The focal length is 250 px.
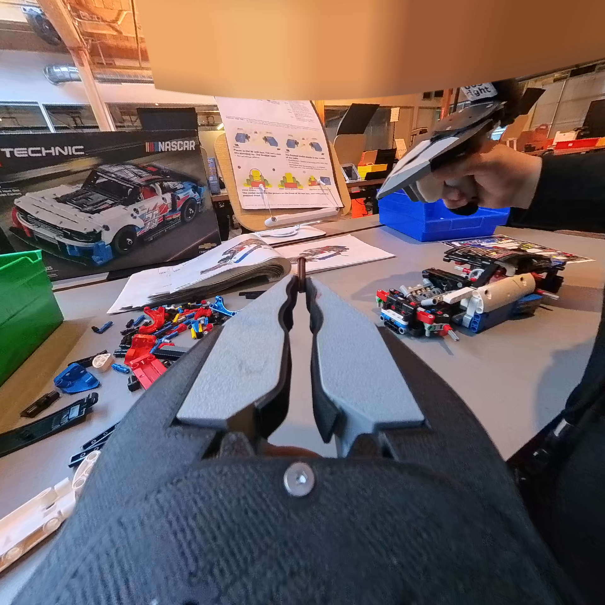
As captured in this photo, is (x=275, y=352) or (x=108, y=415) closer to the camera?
(x=275, y=352)

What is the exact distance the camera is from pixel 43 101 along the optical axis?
4623mm

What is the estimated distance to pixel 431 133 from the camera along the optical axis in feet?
1.096

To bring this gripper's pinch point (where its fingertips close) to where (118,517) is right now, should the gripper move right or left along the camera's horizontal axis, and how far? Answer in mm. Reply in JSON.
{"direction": "left", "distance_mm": 32}

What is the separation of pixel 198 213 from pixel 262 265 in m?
0.275

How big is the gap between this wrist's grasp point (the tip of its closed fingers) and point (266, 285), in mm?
299

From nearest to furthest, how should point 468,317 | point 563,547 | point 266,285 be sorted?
point 563,547 < point 468,317 < point 266,285

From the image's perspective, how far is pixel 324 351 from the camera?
0.084 meters

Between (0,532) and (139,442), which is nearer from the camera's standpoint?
(139,442)

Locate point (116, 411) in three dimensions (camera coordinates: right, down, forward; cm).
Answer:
(-16.2, 9.5, 22.2)

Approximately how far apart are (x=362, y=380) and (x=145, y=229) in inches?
25.18

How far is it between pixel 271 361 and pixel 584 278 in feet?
1.758

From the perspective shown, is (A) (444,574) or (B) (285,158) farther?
(B) (285,158)

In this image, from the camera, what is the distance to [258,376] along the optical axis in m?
0.076

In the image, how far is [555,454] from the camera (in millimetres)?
172

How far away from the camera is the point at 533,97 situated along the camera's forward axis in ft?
8.560

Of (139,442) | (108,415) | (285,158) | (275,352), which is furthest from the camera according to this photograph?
(285,158)

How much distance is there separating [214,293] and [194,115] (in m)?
1.479

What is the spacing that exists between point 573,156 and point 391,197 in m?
0.431

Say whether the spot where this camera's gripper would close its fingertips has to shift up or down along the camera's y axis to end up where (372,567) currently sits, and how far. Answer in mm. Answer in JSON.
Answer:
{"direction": "down", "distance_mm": 56}

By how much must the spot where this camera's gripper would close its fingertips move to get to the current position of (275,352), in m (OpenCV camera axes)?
(-0.009, 0.032, -0.068)

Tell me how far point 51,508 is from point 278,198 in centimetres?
60.9

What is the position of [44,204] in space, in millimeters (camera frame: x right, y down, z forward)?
(-491, -188, 484)

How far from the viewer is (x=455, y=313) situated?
0.988ft

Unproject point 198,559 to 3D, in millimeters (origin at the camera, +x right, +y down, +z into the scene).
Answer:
(-17, 41, 41)

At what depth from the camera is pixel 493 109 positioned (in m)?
0.278

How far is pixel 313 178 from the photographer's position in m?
0.678
